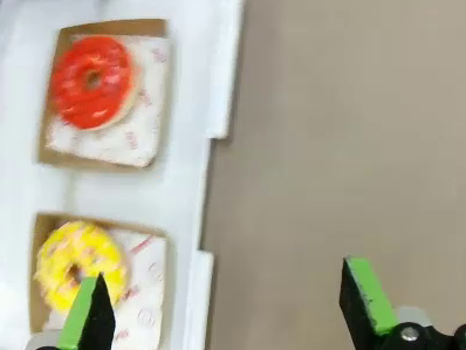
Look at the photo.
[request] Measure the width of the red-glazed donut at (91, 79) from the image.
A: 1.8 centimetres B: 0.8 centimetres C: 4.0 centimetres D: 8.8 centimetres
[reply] D
